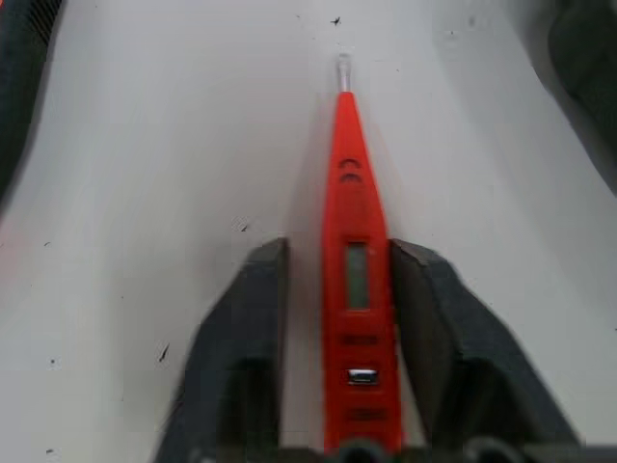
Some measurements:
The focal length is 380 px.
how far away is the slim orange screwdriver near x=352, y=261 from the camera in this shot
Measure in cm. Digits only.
9.3
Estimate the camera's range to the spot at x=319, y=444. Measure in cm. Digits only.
8.9
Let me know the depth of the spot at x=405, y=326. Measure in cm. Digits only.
8.9
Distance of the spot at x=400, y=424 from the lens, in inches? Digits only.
3.3
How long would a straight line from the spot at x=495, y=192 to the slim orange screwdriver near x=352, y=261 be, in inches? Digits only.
1.9
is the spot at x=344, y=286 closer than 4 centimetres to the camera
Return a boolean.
false
